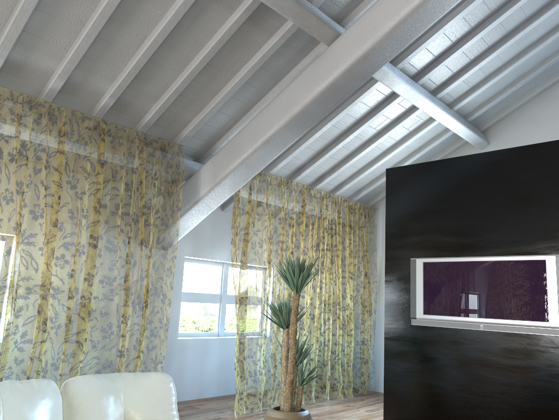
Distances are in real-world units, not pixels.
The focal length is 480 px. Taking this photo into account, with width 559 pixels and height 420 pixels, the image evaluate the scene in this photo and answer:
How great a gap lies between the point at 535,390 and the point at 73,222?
7.93m

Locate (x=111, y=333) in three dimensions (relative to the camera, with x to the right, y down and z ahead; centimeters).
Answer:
(-311, 228, 897)

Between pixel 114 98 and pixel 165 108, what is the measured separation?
17.3 inches

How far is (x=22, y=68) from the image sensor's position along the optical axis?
11.8 feet

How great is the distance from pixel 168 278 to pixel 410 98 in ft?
20.4

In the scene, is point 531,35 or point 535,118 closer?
point 531,35

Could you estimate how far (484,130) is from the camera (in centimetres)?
626

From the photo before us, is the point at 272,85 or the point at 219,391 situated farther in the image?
the point at 219,391

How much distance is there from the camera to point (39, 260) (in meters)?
8.58

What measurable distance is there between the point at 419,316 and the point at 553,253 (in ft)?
4.25

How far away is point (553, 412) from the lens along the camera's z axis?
3781 millimetres

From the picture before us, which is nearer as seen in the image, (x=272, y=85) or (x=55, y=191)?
(x=272, y=85)

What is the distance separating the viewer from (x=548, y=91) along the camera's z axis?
19.0ft

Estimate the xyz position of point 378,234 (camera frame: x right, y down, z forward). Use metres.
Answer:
(1.44, 0.36, 7.08)

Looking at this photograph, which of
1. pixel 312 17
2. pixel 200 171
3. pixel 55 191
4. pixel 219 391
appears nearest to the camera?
pixel 312 17

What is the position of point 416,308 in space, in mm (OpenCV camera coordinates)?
(1317, 945, 4643)

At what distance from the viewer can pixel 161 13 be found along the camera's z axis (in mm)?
3531

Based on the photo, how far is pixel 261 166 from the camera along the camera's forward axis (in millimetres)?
4553

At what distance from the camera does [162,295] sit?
31.4 ft

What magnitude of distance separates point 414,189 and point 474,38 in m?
1.55

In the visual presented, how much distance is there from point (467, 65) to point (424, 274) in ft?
7.39

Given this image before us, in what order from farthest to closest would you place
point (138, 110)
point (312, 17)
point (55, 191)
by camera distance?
point (55, 191)
point (138, 110)
point (312, 17)

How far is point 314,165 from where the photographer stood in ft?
19.0
